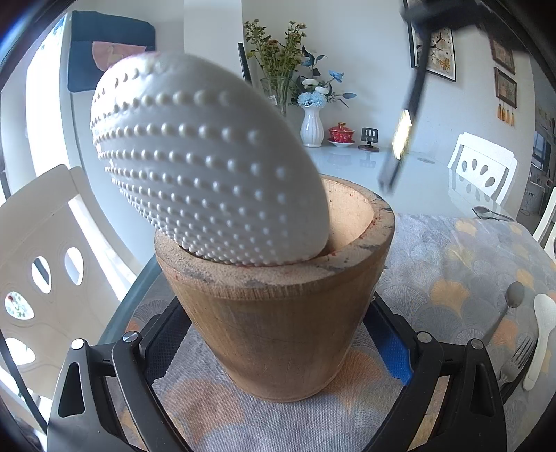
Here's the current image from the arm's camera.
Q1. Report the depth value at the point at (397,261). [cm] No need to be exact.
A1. The point at (397,261) appears at a camera distance of 22 cm.

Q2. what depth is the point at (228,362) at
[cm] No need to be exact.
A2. The camera sees the point at (228,362) at a depth of 8 cm.

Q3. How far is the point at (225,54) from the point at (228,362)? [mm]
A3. Straight-line distance, the point at (225,54) to the point at (228,362): 841 mm.

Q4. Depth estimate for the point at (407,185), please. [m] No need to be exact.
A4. Relative to the camera, the point at (407,185) sits at a depth of 0.43 m.

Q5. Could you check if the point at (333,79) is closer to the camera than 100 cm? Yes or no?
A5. Yes

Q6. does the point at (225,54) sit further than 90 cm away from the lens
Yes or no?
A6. No

